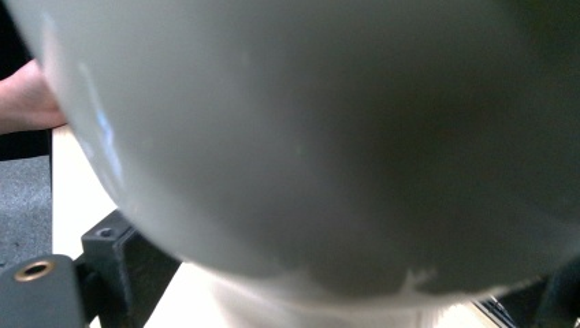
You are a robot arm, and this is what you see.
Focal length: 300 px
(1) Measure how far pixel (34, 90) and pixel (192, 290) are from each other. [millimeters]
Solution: Estimated: 272 mm.
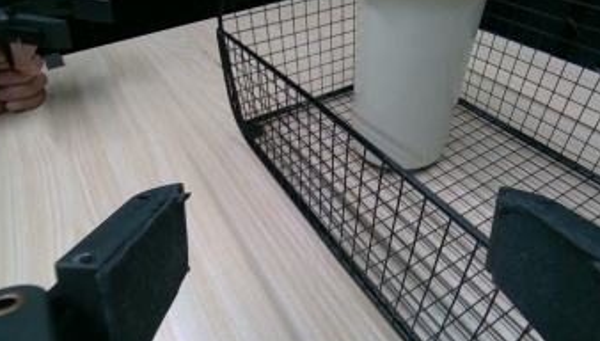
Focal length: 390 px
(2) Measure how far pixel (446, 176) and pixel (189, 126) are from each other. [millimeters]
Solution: Estimated: 244 mm.
